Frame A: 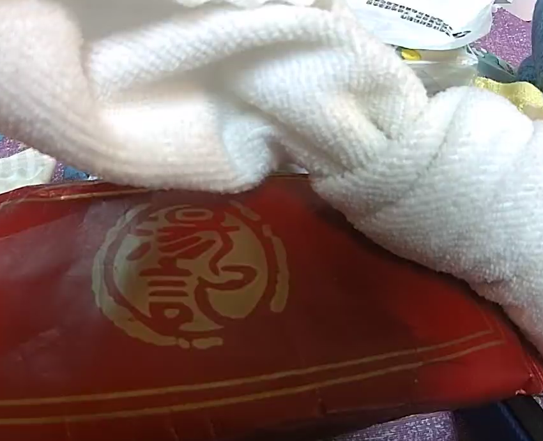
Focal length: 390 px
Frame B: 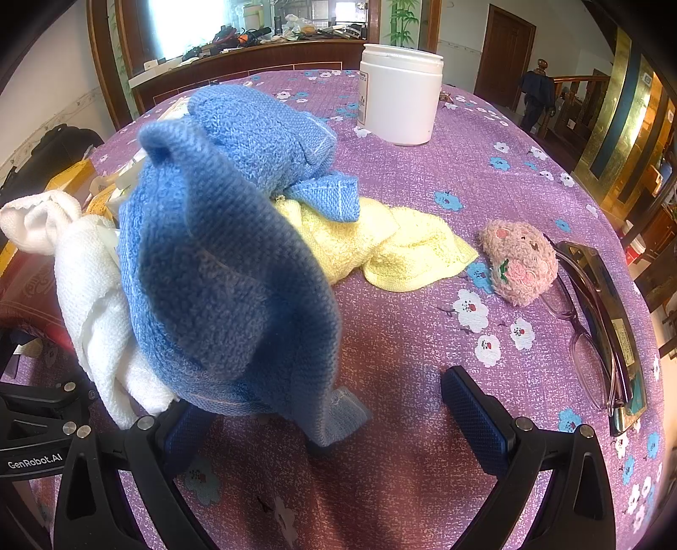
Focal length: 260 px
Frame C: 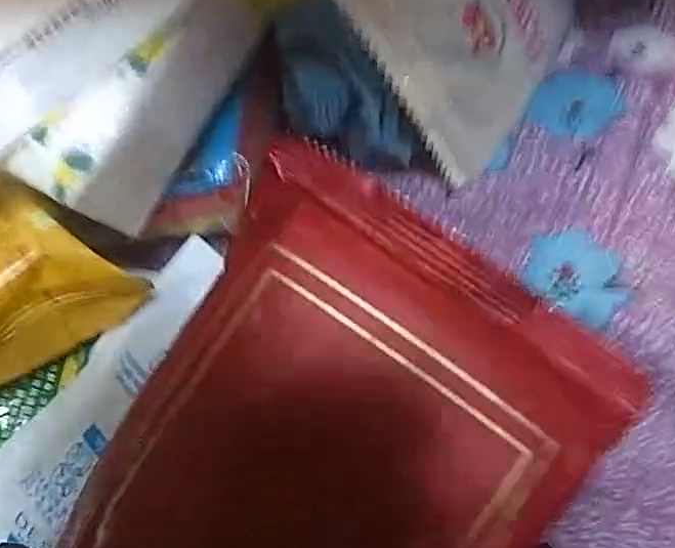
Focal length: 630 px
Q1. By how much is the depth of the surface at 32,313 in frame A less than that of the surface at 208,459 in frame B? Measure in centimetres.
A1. 2.5 cm

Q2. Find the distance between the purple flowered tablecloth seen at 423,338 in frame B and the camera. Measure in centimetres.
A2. Roughly 12.6 cm

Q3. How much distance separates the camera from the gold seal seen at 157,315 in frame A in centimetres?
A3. Roughly 6.7 cm

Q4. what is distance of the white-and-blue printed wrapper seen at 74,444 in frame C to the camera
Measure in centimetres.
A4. Roughly 12.4 cm

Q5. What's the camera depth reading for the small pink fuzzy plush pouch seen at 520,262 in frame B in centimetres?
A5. Roughly 12.8 cm

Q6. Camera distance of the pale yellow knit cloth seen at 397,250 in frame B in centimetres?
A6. Roughly 14.1 cm

